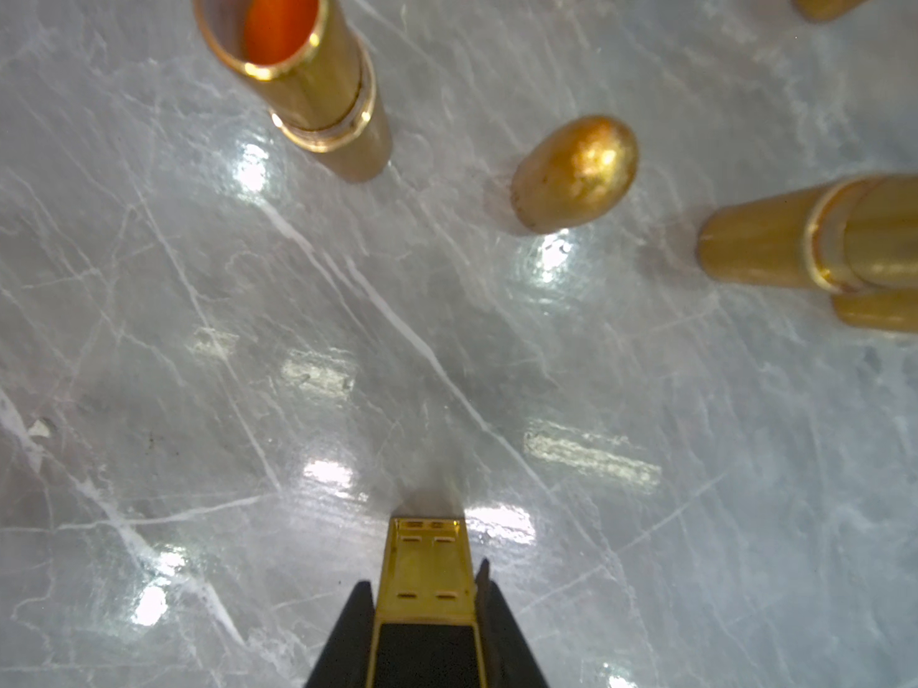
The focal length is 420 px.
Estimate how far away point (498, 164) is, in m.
0.106
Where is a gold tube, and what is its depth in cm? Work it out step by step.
Location: (317, 89)
Edge pixels: (267, 102), (351, 31)
Size in pixels = √((351 − 267)² + (102 − 31)²) = 110 px
Actual size ≈ 1.5 cm
Depth = focal length × actual size / size in pixels = 420 × 1.5 / 110 = 5.7 cm
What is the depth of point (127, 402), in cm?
12.1
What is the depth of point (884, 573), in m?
0.125
